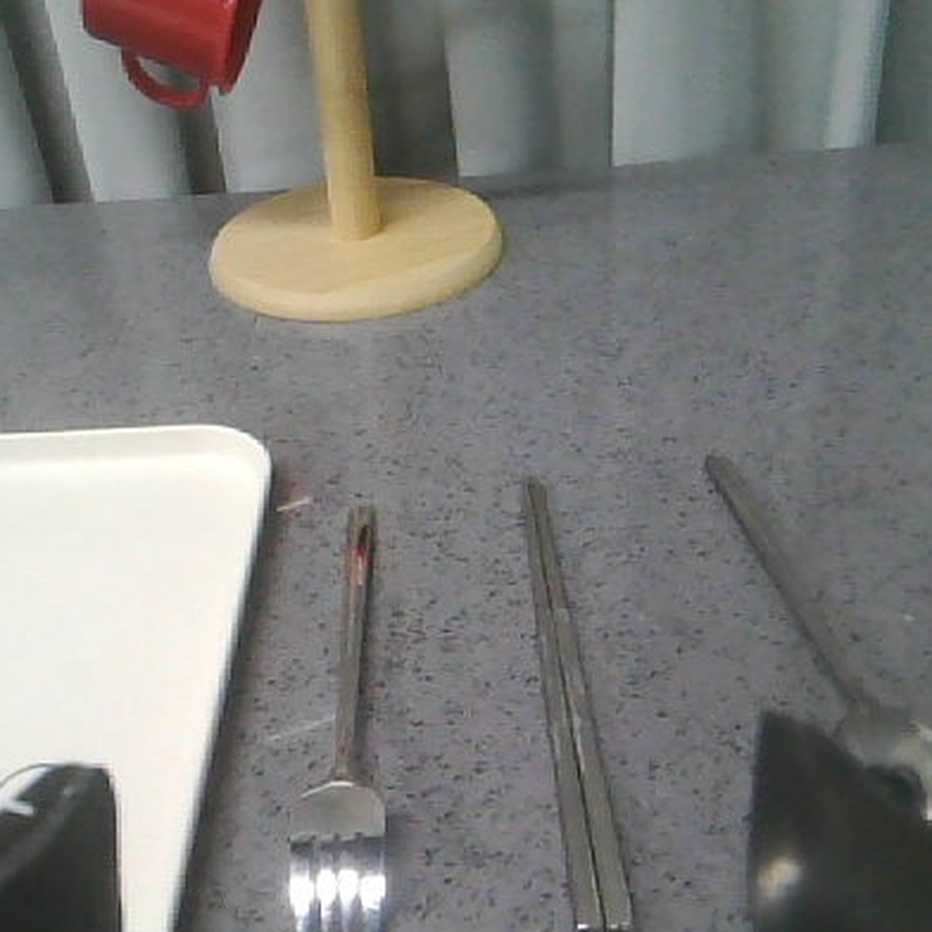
Going 30 centimetres along the direction the fingers point: short of the fork still?
Options: Yes | No
No
Sideways distance, fingertips to the fork?
Options: 2.4 centimetres to the left | 2.4 centimetres to the right
2.4 centimetres to the left
Identify whether the end effector should move up or down in the wrist image to point at the fork.
Options: up | down
down
